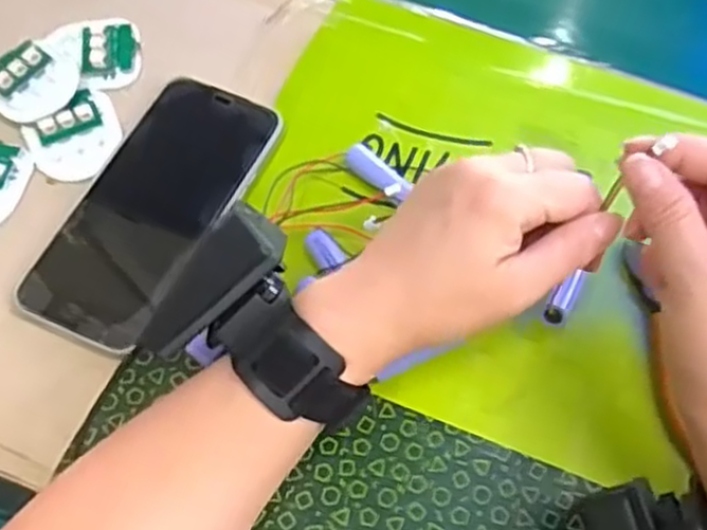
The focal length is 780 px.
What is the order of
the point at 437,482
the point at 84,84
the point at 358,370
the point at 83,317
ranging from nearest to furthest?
the point at 358,370 → the point at 437,482 → the point at 83,317 → the point at 84,84

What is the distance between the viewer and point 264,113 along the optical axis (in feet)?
1.481

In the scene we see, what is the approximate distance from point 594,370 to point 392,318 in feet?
0.435

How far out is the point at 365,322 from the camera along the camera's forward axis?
12.34 inches

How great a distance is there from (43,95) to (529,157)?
0.957 ft

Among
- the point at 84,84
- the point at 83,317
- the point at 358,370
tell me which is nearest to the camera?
the point at 358,370

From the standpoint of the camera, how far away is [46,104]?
0.465 m

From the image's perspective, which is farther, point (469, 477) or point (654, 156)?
point (469, 477)

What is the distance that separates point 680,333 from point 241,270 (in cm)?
17.5

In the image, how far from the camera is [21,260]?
423mm

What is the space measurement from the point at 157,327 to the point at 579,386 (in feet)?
0.669

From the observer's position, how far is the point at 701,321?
275 millimetres

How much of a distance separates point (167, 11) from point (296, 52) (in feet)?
0.289

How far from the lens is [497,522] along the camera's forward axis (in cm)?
35.1

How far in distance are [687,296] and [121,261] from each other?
281 mm

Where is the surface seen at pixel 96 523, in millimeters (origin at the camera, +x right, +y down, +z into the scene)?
(-101, 103, 314)

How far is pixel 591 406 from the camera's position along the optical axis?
0.376m

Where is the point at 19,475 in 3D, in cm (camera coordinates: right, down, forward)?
(-15.8, 10.1, 38.1)

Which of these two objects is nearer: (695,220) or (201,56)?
(695,220)

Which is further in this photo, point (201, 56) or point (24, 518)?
point (201, 56)

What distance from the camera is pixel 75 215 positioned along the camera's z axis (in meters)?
0.433

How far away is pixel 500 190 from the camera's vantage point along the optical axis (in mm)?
302

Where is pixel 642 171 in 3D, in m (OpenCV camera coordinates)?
(0.114, -0.036, 0.298)
